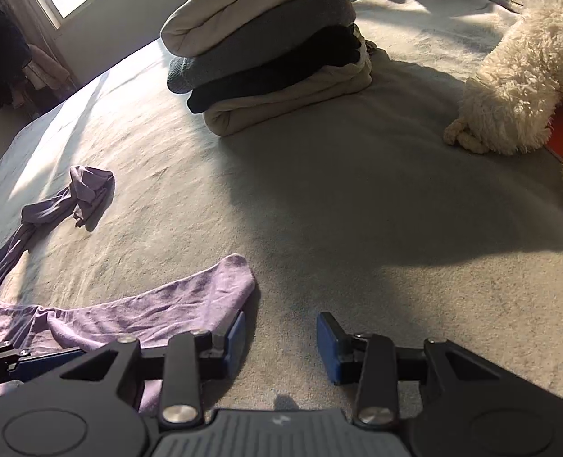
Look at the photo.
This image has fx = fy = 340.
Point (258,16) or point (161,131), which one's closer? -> point (258,16)
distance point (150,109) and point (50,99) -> 2479mm
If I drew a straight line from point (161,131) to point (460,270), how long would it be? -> 423mm
